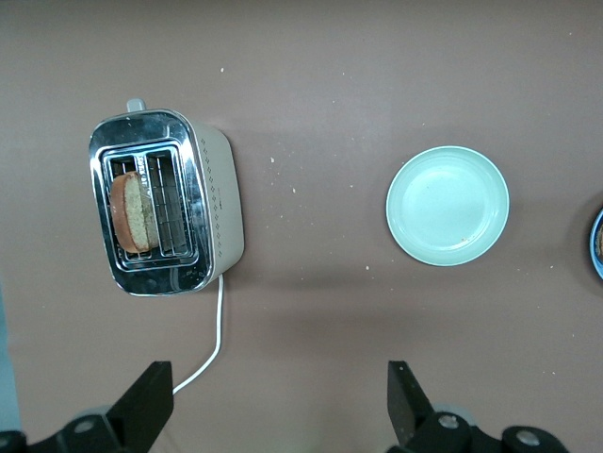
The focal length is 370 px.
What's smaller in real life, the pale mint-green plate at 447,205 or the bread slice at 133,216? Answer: The bread slice
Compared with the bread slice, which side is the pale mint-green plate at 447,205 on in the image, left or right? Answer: Right
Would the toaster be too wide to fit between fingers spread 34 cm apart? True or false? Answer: False
